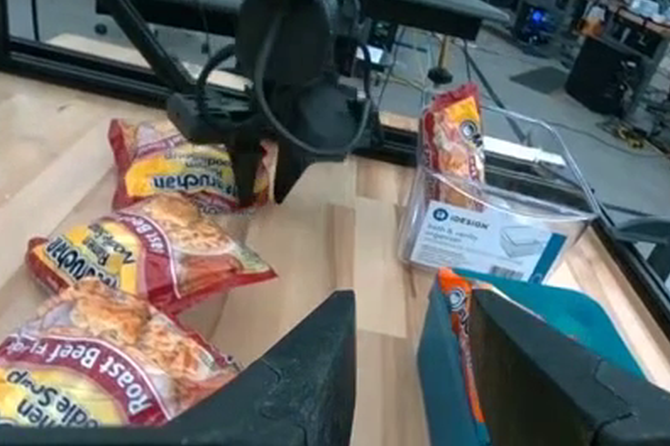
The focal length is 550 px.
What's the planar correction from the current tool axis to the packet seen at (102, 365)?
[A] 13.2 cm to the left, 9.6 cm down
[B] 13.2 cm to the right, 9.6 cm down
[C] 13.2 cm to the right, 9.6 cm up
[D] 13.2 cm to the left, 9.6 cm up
A
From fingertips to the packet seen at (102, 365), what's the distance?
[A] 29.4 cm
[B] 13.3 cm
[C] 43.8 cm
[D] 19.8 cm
D
